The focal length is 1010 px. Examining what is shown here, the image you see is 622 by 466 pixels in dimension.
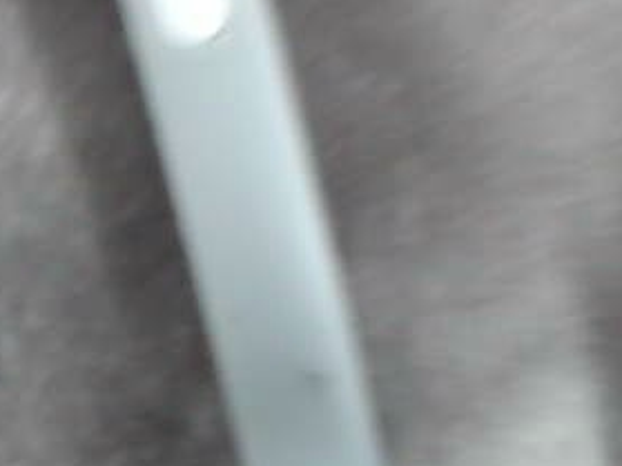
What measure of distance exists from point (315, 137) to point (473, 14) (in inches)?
1.24

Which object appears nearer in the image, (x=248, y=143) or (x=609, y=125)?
(x=248, y=143)

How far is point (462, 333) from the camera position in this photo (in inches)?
6.01

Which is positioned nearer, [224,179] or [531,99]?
[224,179]

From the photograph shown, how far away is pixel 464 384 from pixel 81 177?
0.216ft

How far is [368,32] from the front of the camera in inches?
6.18

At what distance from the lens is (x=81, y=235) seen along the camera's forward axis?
0.500 feet

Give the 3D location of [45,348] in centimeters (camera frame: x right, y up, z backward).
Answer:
(-3.9, -1.7, -15.0)

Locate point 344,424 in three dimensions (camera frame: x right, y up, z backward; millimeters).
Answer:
(5, -26, -136)

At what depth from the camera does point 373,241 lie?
0.15 meters

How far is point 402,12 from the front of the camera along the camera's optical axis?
15.8cm

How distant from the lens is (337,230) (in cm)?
15.3

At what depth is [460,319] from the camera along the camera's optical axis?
0.501 ft

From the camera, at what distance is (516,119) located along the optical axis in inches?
6.17

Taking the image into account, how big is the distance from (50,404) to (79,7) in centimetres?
6.0

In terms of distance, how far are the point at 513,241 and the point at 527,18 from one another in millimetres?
35

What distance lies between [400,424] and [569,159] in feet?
0.16

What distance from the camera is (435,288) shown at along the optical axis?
0.15 meters

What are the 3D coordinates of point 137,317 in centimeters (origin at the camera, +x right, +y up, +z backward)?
(-2.6, -1.3, -15.1)
